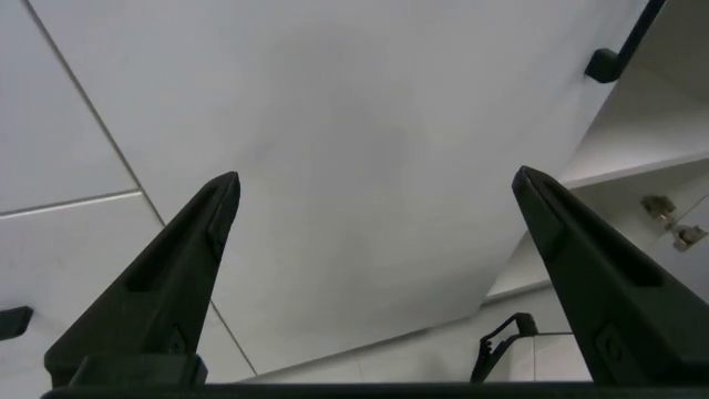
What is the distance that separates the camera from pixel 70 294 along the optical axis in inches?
11.87

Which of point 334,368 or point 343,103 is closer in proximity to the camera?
point 343,103

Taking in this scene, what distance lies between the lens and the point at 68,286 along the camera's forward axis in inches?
11.59

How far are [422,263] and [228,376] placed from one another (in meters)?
0.333

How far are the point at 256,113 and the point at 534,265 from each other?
23.45 inches

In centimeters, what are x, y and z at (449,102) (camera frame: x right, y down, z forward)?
(6.9, -7.3, 25.9)

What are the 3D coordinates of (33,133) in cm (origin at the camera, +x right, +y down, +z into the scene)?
(-17.6, -3.9, 19.6)

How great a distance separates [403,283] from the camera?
17.80 inches

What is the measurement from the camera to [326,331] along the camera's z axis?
0.500 meters

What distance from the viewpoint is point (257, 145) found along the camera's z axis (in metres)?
0.242

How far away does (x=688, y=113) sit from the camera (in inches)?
20.80

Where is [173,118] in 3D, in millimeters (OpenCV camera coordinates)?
(-106, -51, 210)

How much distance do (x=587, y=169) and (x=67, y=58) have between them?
50.5 cm

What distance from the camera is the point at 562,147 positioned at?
337 millimetres

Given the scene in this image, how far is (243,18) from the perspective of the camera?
0.180 metres

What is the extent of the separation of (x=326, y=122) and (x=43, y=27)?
0.486 feet

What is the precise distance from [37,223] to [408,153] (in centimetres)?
26.7

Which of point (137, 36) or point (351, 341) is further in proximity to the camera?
point (351, 341)

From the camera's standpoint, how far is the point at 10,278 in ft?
0.892

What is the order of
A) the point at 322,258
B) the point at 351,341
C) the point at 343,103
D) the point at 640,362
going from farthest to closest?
the point at 351,341 > the point at 322,258 > the point at 343,103 > the point at 640,362

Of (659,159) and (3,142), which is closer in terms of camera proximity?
(3,142)

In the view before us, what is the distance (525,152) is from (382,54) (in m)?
0.183

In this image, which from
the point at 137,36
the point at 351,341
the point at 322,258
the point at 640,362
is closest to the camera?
the point at 640,362
